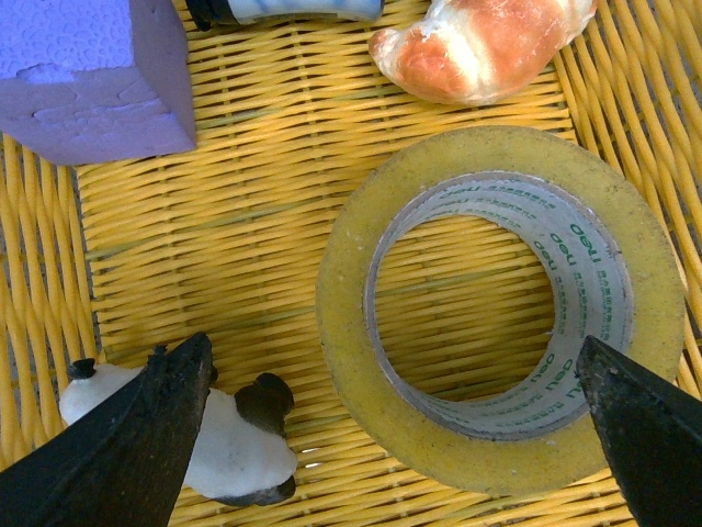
Input: Need to align with the purple block located at (88, 76): what's my horizontal and vertical correction?
Output: You'd go 8.8cm left and 5.2cm up.
Input: What's the left-right separation from the fingertips to the tape located at (349, 329)?
Output: Just about 1.1cm left.
